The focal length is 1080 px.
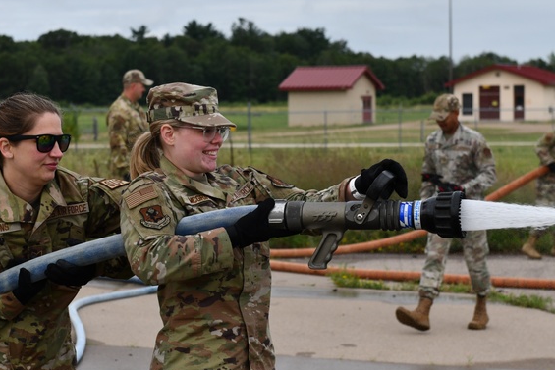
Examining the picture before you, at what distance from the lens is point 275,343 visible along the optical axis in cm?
856

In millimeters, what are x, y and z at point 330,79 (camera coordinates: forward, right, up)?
(52712, 2585, 5125)

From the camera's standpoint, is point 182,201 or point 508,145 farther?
point 508,145

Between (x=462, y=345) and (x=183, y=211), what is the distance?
5.18m

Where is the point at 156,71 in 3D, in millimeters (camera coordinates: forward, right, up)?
(46741, -5238, 4939)

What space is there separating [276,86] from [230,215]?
186ft

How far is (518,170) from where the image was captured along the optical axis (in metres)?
16.9

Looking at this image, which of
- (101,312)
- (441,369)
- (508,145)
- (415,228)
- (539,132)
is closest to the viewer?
(415,228)

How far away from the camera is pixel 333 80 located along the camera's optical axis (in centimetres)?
5246

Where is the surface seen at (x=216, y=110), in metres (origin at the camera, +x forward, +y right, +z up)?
(3.91, -0.22, 0.27)

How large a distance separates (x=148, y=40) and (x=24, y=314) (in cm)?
5071

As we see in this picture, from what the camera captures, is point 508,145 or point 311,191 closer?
point 311,191

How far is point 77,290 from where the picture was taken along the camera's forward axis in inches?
152

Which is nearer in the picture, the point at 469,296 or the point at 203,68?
the point at 469,296

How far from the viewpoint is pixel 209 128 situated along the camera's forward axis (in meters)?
3.78

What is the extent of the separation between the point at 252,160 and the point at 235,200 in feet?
51.4

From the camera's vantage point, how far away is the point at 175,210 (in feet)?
12.4

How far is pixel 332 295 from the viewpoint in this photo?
34.8 ft

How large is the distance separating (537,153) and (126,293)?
21.3 feet

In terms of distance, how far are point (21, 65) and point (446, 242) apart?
42.7 metres

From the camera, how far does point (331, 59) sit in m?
71.2

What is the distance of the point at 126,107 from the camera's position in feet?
39.3

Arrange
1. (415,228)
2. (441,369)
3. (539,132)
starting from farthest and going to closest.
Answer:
1. (539,132)
2. (441,369)
3. (415,228)
